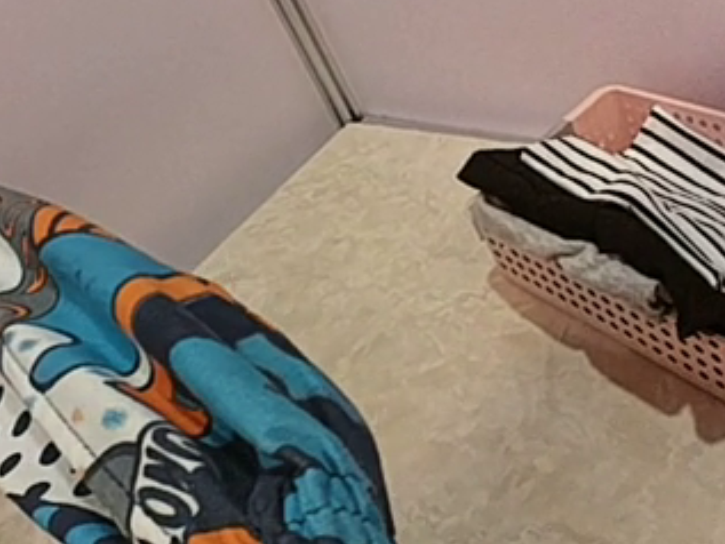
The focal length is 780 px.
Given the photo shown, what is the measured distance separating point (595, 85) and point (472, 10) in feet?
0.507

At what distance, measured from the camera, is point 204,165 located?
38.48 inches

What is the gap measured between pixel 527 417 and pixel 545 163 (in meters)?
0.200

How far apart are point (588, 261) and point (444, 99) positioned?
46.7cm

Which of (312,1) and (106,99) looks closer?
(106,99)

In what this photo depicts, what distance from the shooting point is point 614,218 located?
1.683 ft

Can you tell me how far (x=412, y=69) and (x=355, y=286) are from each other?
31.1 cm

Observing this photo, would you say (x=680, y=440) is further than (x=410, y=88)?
No

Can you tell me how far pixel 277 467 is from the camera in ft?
0.358

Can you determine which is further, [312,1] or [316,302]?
[312,1]

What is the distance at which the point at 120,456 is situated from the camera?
132 mm

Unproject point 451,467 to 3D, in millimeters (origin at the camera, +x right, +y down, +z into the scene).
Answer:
(69, 149, 582)

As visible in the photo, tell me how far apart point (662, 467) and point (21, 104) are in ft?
2.384

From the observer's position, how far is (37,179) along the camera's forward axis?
82.7cm

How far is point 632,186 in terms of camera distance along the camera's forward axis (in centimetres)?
54.3

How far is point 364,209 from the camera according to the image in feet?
2.932

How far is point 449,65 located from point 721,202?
39.2 cm

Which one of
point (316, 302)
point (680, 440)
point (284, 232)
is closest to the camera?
point (680, 440)

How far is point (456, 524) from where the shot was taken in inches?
21.35

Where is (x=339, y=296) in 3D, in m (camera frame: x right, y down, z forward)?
(-0.023, 0.024, 0.791)

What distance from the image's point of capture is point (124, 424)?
136 mm

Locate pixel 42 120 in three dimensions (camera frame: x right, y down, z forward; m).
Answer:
(-0.359, -0.170, 0.814)

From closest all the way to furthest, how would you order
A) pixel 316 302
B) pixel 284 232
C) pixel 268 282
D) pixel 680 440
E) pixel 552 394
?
1. pixel 680 440
2. pixel 552 394
3. pixel 316 302
4. pixel 268 282
5. pixel 284 232
